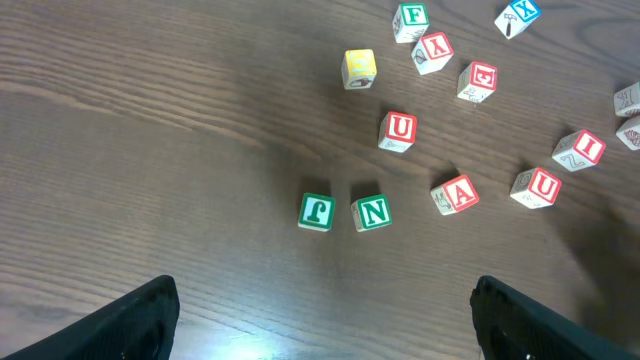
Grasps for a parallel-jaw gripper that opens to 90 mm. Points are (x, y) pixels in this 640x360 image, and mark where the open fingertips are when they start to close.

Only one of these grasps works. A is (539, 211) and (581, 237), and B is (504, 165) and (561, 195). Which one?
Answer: B

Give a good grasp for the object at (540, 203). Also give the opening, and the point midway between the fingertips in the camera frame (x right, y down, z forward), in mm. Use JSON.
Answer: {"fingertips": [[519, 217], [539, 165]], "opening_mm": 69, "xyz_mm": [229, 11, 355]}

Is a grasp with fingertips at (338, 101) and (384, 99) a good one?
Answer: No

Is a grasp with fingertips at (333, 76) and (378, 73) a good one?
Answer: Yes

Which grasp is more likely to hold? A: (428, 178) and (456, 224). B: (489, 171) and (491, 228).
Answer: A

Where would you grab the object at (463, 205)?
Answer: [[447, 168], [451, 227]]

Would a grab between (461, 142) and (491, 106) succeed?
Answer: No

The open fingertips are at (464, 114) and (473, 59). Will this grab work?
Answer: Yes

